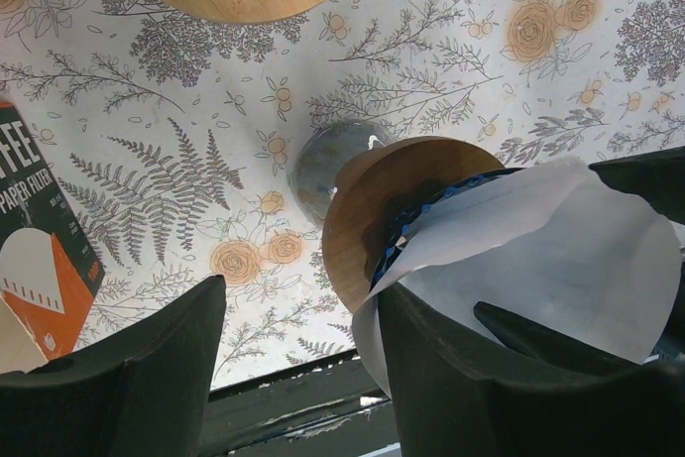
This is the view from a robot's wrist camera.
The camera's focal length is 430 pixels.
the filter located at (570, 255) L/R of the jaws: right
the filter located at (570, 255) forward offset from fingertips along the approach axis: 8 millimetres
